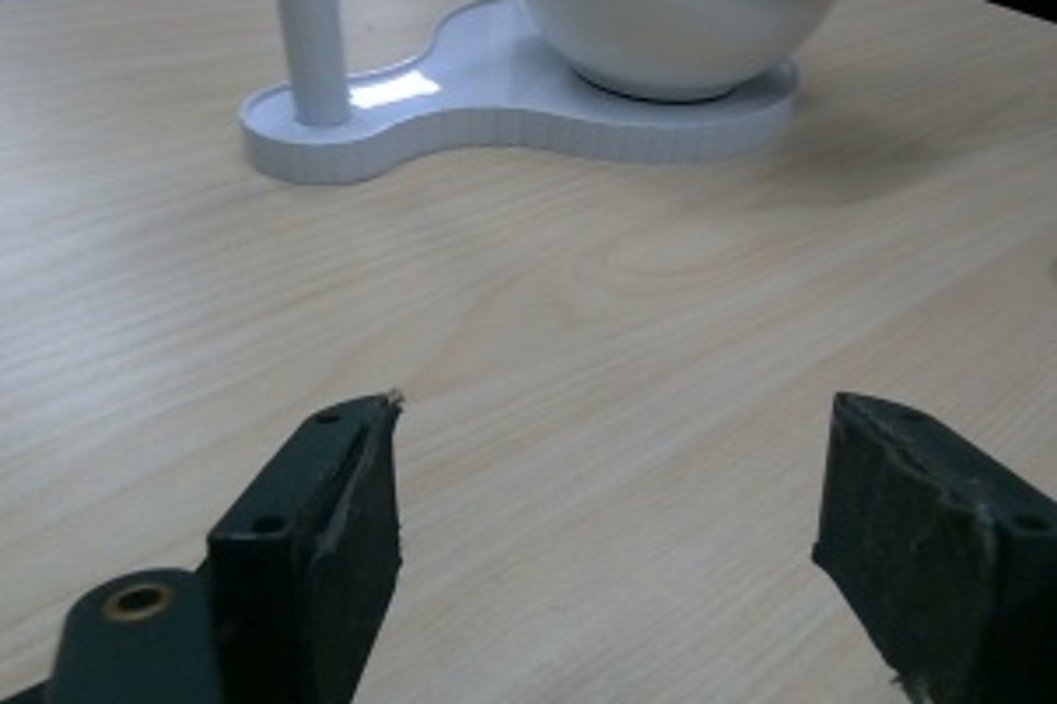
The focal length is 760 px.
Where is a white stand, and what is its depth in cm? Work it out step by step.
Pixel: (491, 92)
Edges: (293, 75), (772, 139)
Size in pixels = sqrt((772 - 293)^2 + (139 - 75)^2) = 483 px
Actual size ≈ 18.9 cm
Depth = focal length * actual size / size in pixels = 760 * 18.9 / 483 = 29.7 cm
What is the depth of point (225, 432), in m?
0.183
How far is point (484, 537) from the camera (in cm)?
16.7
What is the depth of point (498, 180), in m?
0.278
